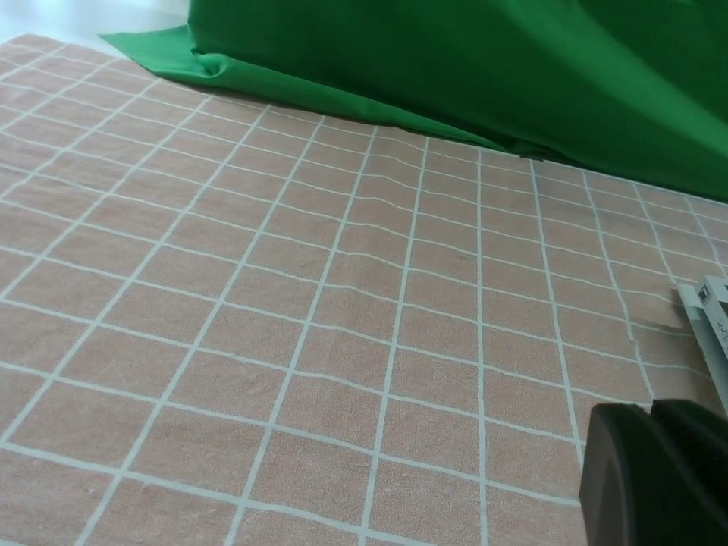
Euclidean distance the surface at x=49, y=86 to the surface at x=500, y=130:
14.5 inches
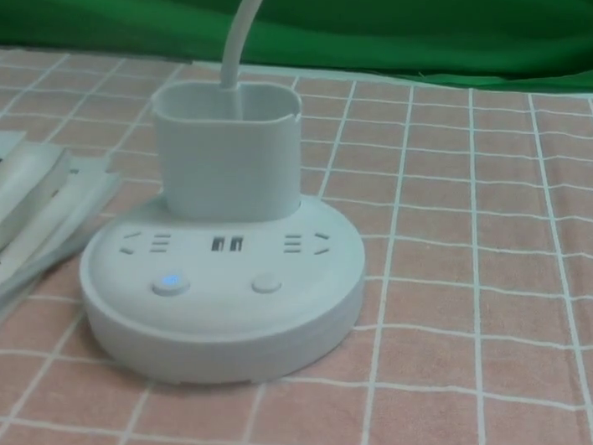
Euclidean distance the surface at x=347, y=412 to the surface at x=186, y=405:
2.6 inches
